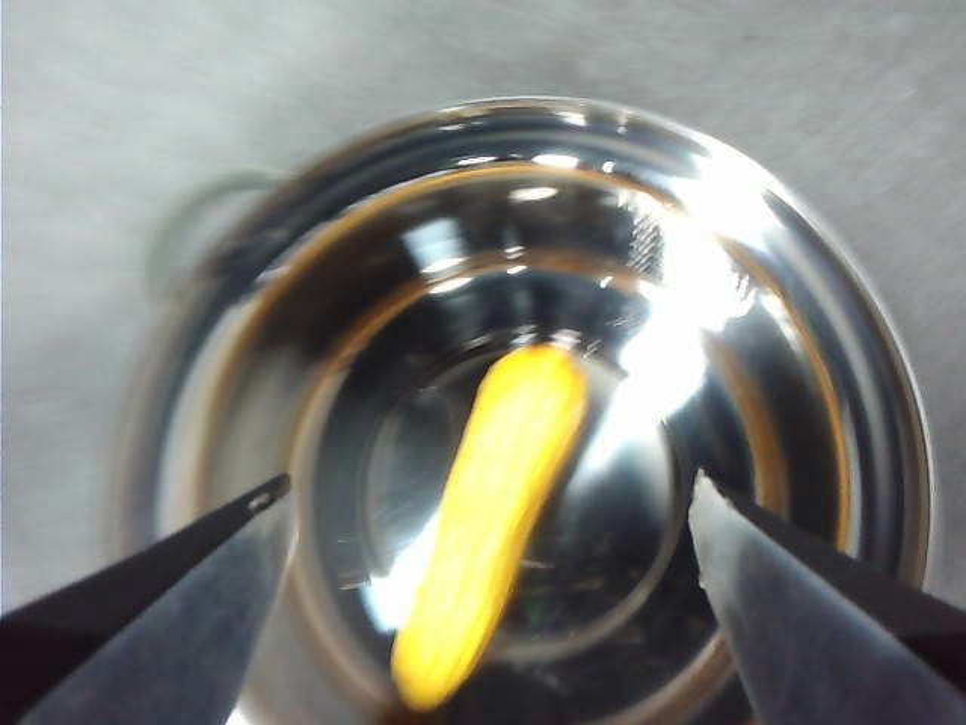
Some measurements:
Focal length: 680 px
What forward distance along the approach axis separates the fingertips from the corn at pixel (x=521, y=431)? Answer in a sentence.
Measured along the approach axis, the fingertips are short of the corn at pixel (x=521, y=431) by 10.5cm.
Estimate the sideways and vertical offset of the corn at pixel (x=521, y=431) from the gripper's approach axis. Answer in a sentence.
The sideways and vertical offset from the gripper's axis to the corn at pixel (x=521, y=431) is 1.0cm to the right and 4.1cm down.
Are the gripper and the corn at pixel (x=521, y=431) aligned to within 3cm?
no
